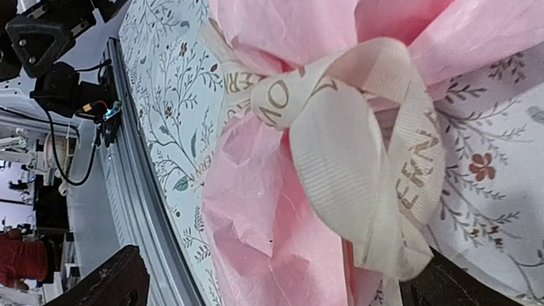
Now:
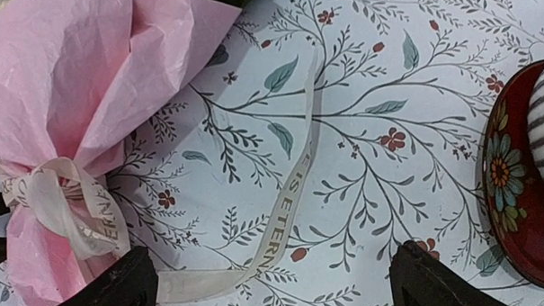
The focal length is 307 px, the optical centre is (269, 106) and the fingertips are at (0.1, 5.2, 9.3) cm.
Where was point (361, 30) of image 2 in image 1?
out of view
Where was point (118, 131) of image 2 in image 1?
[483, 53]
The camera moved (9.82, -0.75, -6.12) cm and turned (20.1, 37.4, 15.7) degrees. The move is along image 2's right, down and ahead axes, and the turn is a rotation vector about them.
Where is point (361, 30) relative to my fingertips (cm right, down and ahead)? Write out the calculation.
In image 1: out of view, so can't triangulate
Depth ~ 21.7 cm
Right of the camera ~ 6.9 cm
Down from the camera ~ -5.7 cm
Offset = (right, down, depth) - fingertips = (6.9, -5.7, 21.7) - (0.1, 5.2, 9.3) = (6.8, -10.9, 12.4) cm
Between the fingers? no
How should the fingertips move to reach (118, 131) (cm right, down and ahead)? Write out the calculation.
In image 1: (483, 53)
Lens distortion: too large to triangulate
Depth ~ 17.8 cm
Right of the camera ~ -9.6 cm
Down from the camera ~ 1.6 cm
Offset = (right, down, depth) - fingertips = (-9.6, 1.6, 17.8) - (0.1, 5.2, 9.3) = (-9.7, -3.6, 8.5) cm
Between the fingers? no
